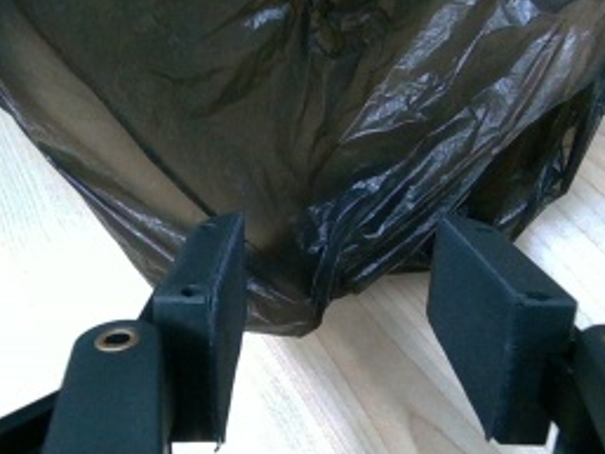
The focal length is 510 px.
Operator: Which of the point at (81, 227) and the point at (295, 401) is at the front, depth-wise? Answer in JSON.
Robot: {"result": "point at (295, 401)"}
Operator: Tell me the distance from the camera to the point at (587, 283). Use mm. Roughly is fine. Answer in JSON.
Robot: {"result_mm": 176}
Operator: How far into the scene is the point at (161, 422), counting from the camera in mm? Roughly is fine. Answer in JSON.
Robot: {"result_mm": 55}
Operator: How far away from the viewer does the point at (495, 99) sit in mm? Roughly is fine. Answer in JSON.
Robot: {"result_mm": 94}
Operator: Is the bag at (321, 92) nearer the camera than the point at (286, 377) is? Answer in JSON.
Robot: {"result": true}
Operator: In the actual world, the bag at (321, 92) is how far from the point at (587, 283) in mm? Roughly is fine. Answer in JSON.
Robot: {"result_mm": 126}
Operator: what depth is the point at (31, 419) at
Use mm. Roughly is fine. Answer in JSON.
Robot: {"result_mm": 65}
